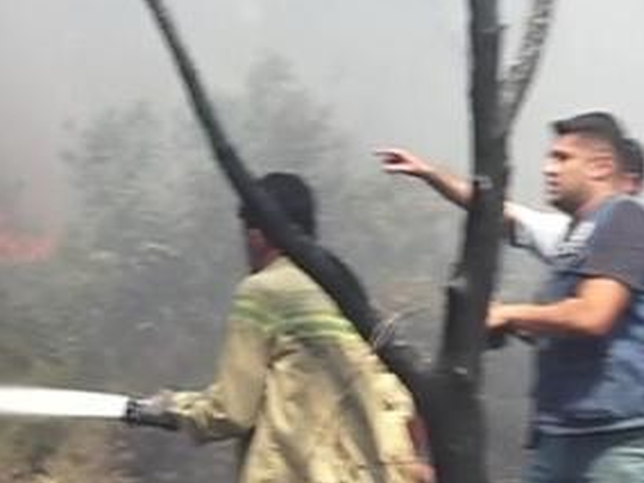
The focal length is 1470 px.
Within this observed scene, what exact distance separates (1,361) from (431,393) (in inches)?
193

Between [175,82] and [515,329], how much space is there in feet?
27.3

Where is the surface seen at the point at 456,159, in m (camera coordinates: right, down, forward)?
(1.14, -0.69, 12.60)

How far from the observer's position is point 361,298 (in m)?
3.11

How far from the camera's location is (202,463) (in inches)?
308

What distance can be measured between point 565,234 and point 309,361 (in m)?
0.98

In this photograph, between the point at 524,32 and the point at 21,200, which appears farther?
the point at 21,200

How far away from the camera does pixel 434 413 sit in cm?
310

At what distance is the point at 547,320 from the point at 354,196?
7.19 metres

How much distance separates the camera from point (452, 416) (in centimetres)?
309

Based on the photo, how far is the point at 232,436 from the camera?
3.38 meters

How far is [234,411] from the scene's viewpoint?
131 inches

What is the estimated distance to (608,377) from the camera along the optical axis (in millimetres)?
3748

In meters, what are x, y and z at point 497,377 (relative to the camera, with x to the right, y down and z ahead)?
(1.25, 0.97, 10.55)

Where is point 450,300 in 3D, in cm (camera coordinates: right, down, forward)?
(27, 13, 313)

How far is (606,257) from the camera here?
364 centimetres

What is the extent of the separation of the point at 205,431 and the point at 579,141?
1282mm

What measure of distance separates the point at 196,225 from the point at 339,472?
6.85m

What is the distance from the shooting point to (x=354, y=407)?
3.36 meters
